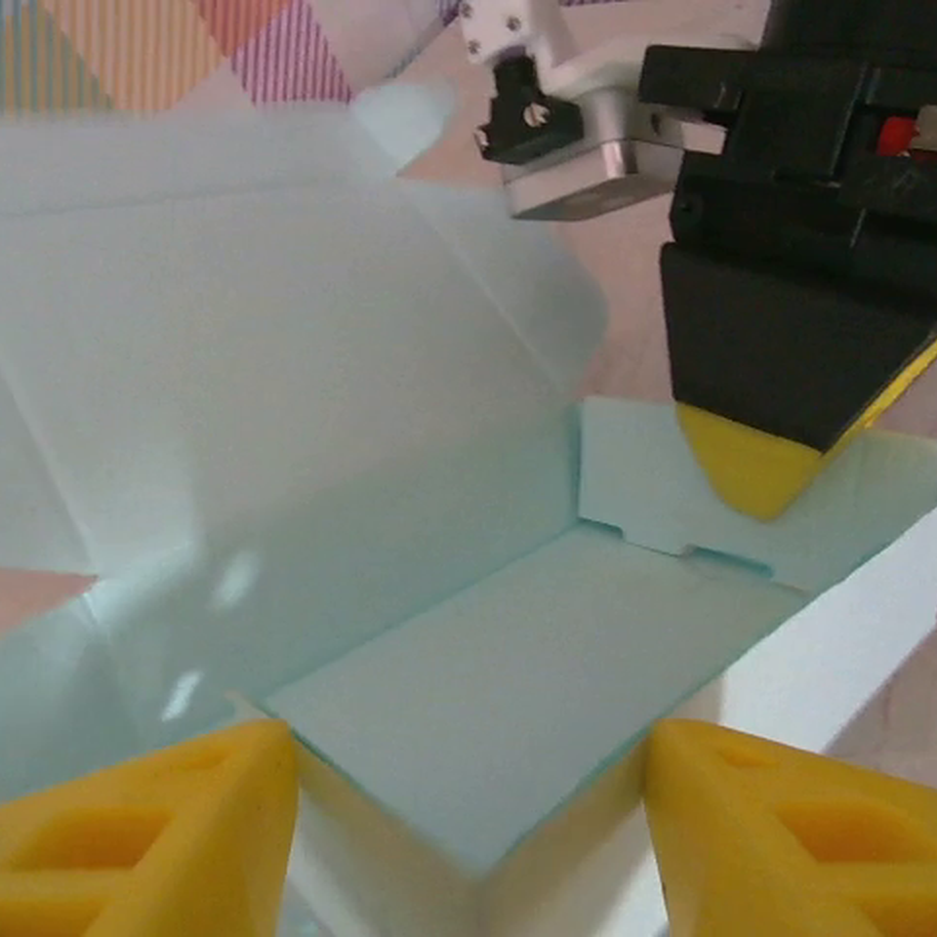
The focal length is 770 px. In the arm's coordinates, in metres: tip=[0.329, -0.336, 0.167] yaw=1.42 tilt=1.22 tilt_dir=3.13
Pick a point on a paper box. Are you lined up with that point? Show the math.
Paper box: pixel (342, 488)
Where the gripper would land if lowered vertically: below the picture
Gap right in the picture ~ -0.050 m
Gap up in the picture ~ 0.095 m
Picture right, in the arm's axes = (cos(yaw), sin(yaw)) = (cos(1.42), sin(1.42)) = (0.150, 0.989)
Picture up, in the arm's axes = (-sin(yaw), cos(yaw)) = (-0.989, 0.150)
Move = gap right * picture right + gap up * picture up = -0.050 * (0.150, 0.989) + 0.095 * (-0.989, 0.150) = (-0.101, -0.035) m
New position = tip + move = (0.329, -0.336) + (-0.101, -0.035) = (0.228, -0.371) m
Length of the move = sqrt((-0.101)**2 + (-0.035)**2) = 0.107 m
Lined up (within 0.02 m)? 0.107 >= 0.02, so no
